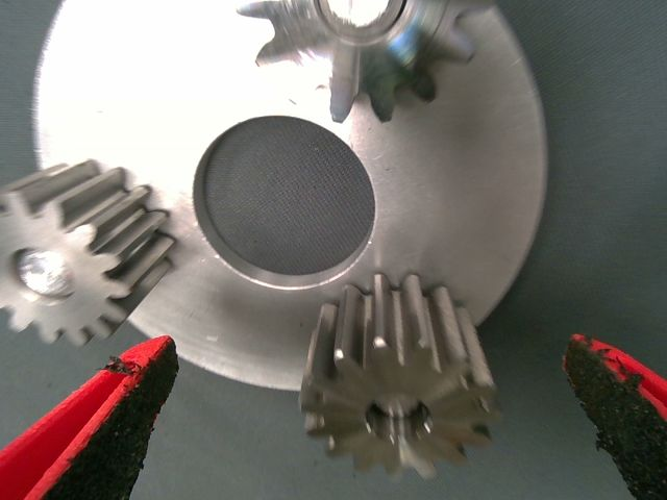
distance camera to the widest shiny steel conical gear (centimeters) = 9.5
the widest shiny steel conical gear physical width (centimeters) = 4.7
